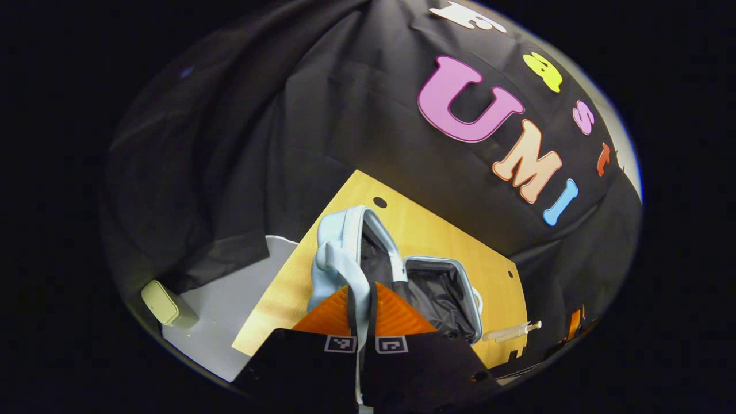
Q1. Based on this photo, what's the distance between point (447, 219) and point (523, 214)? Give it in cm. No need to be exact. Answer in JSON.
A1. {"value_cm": 38}

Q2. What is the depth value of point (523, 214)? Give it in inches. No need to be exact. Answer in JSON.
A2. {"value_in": 24}

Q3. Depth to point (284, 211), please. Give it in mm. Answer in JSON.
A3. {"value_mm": 864}

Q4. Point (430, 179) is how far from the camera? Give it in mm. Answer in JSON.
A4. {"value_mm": 652}

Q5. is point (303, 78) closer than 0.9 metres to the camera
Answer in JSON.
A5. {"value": true}

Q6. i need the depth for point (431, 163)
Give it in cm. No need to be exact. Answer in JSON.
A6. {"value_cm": 61}

